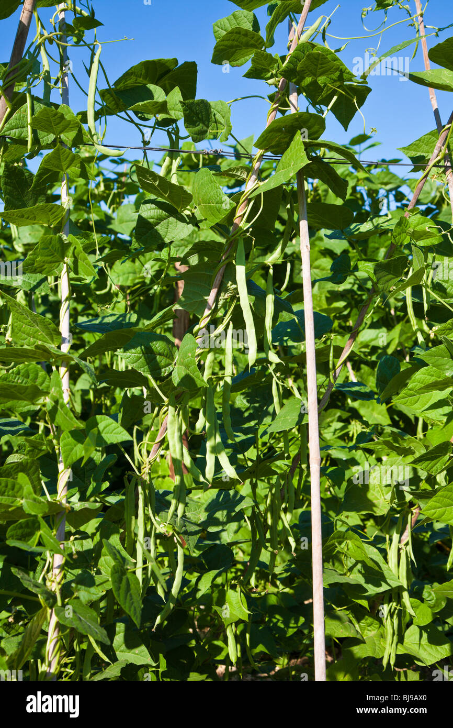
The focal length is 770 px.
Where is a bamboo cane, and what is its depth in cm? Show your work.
Position in the image: (315, 423)
Edges: (289, 21), (325, 679)
Span in the image = √((325 − 289)² + (679 − 21)²) = 659 px
True span ≈ 151.8 cm
Depth = focal length × true span ÷ span in the image = 770 × 151.8 ÷ 659 = 177.4 cm
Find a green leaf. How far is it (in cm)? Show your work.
Position in the image: (126, 591)
Edges: (115, 563), (139, 627)
Span in the image = √((139 − 115)² + (627 − 563)²) = 68 px
True span ≈ 14.8 cm
Depth = focal length × true span ÷ span in the image = 770 × 14.8 ÷ 68 = 167.6 cm
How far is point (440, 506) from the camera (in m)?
2.027
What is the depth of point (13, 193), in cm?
197.1
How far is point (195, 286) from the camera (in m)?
1.965
